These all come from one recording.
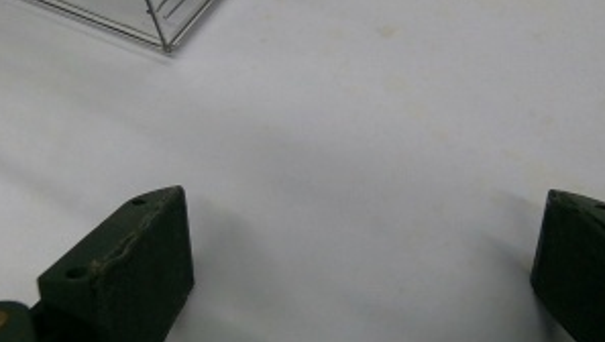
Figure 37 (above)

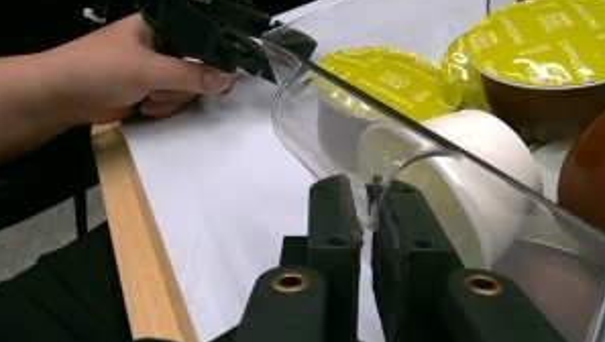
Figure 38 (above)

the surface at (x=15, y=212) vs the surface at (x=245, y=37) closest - The surface at (x=245, y=37)
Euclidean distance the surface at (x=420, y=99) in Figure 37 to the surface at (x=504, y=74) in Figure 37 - 2.8 cm
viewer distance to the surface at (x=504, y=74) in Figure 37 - 13.1 cm
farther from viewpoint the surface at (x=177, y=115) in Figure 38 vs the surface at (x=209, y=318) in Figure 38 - The surface at (x=177, y=115) in Figure 38
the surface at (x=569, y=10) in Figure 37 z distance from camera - 14.4 cm
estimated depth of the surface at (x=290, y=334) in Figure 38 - 5.9 cm
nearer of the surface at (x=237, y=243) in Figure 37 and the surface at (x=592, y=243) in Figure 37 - The surface at (x=592, y=243) in Figure 37
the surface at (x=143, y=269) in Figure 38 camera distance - 26.1 cm
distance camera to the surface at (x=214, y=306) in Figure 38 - 20.2 cm
